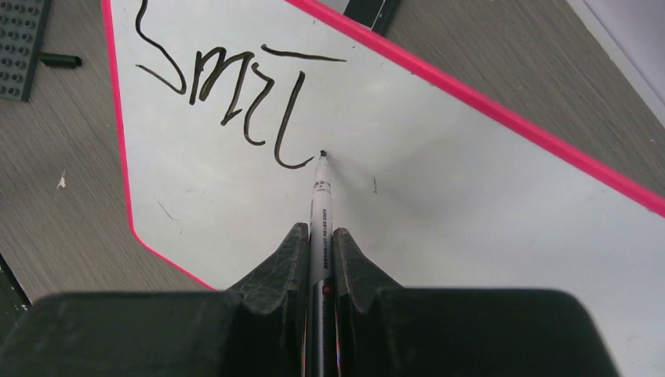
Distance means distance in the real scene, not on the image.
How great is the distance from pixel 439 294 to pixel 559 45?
0.47 m

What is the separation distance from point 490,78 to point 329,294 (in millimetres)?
372

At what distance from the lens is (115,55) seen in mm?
205

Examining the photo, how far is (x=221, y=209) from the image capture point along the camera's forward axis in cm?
26.1

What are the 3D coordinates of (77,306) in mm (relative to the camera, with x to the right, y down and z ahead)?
(-25, 11, 34)

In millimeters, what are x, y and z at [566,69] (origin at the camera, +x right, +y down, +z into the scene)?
(274, -142, 386)

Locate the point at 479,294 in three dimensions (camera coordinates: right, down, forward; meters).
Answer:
(0.015, 0.010, 0.034)

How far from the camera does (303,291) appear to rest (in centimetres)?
10.4

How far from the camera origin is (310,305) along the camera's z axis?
0.359 ft

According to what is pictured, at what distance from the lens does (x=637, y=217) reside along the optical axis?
0.14m

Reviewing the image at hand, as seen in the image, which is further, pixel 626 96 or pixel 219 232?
pixel 626 96

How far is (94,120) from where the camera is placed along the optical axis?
1.274ft

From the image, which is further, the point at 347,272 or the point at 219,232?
the point at 219,232

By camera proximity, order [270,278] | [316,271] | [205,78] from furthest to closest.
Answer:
[205,78] → [316,271] → [270,278]

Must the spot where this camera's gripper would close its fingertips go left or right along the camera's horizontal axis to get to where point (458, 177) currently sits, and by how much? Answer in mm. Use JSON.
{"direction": "right", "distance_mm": 65}

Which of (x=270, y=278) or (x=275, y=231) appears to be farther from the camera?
(x=275, y=231)

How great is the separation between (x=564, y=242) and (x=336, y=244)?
113 millimetres

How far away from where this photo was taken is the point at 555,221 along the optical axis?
0.501 ft

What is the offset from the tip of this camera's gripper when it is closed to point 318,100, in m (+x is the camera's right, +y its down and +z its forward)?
(-0.002, -0.063, 0.017)

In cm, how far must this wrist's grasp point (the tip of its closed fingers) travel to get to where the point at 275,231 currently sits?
10.3

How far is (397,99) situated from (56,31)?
1.484 ft

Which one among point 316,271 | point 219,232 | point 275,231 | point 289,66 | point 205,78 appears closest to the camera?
point 316,271

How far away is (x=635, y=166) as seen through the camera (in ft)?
1.25

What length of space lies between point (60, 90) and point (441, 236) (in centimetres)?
45.0

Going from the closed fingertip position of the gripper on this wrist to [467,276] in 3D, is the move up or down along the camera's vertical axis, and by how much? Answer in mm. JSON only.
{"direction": "down", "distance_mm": 29}

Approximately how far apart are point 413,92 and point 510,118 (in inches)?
1.59

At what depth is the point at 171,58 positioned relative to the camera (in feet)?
0.62
